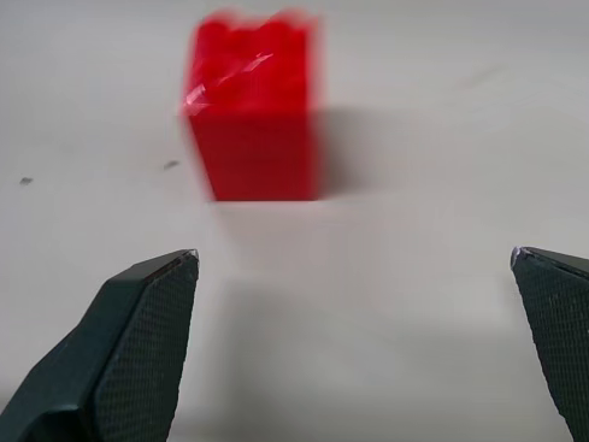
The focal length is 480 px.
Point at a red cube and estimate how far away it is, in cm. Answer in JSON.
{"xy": [253, 102], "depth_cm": 9.8}
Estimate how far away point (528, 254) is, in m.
0.093
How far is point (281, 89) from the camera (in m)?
0.099
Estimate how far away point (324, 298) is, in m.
0.111
